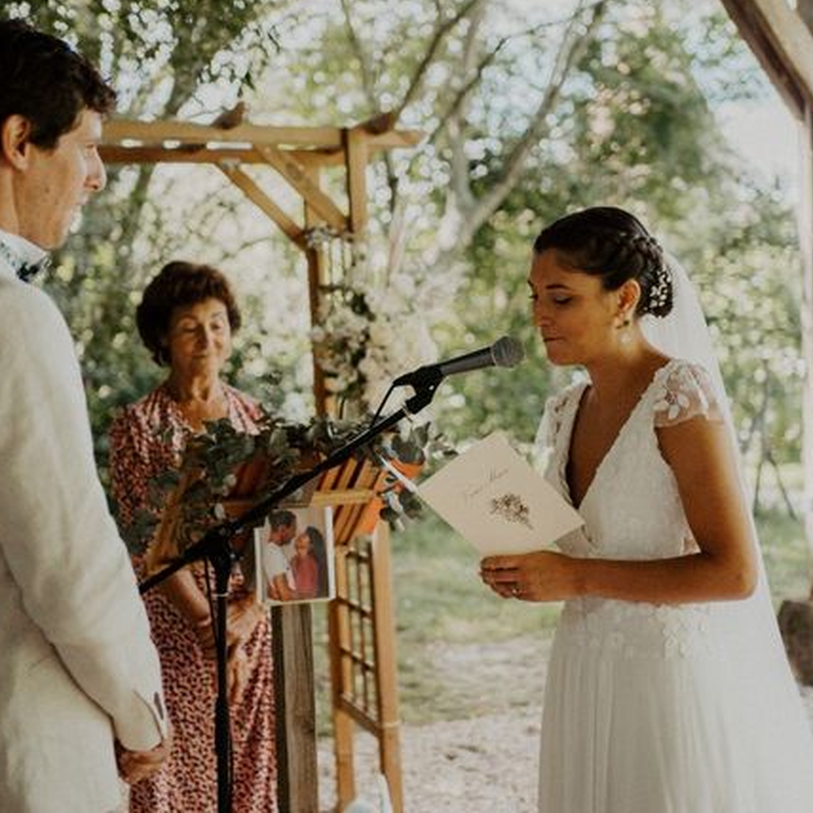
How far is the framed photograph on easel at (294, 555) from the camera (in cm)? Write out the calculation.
Edge pixels: (294, 506), (294, 604)
True size parallel to the image plane ~ 18.9 cm
Size in the image = 604 - 506 = 98 px
Focal length ~ 1260 px
Depth = focal length * true size / size in the image = 1260 * 18.9 / 98 = 243.0 cm
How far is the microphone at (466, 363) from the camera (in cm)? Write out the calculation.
Edge pixels: (394, 380), (523, 352)
True size parallel to the image plane ~ 20.2 cm
Size in the image = sqrt((523 - 394)**2 + (380 - 352)**2) = 132 px
Depth = focal length * true size / size in the image = 1260 * 20.2 / 132 = 192.8 cm
